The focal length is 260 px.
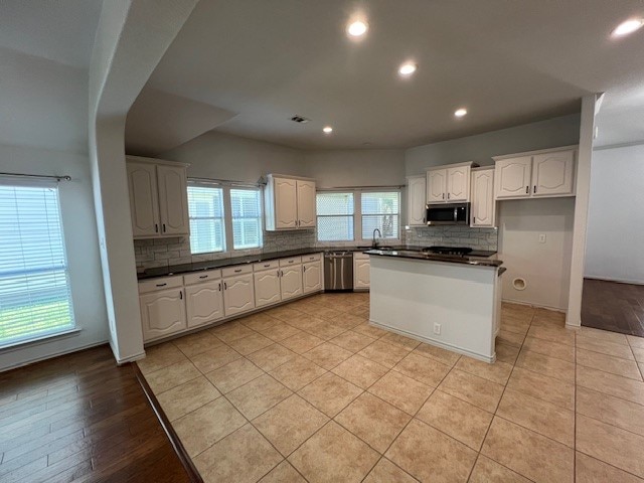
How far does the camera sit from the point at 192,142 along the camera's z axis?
13.2ft

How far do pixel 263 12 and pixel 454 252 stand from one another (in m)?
4.17

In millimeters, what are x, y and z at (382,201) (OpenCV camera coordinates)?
(1291, -843, 5586)

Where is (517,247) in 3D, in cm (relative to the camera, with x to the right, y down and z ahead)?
(318, 9, 428)

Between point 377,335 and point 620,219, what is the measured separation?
592 cm

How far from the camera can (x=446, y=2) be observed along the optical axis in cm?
169

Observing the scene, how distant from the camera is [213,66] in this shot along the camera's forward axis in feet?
7.57

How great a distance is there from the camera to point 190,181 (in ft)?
13.1

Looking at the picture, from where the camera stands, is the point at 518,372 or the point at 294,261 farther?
the point at 294,261

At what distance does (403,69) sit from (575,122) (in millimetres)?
3050

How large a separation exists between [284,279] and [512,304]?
3.80 m

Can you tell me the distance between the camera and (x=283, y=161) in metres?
5.21

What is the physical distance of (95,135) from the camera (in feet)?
8.29

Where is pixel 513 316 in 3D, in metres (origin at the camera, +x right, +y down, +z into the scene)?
(2.77, 1.08, 3.81)

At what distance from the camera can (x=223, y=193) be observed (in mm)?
4363

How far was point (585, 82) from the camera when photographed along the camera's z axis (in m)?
2.75

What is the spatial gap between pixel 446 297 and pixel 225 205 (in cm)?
354

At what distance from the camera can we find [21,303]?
2.93m

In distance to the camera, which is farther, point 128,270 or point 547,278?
point 547,278

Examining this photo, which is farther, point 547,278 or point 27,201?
point 547,278

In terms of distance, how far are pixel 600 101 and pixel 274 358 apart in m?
4.87

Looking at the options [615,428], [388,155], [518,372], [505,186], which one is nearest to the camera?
[615,428]

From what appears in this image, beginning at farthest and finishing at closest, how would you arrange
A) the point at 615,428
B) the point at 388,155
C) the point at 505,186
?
the point at 388,155 > the point at 505,186 > the point at 615,428
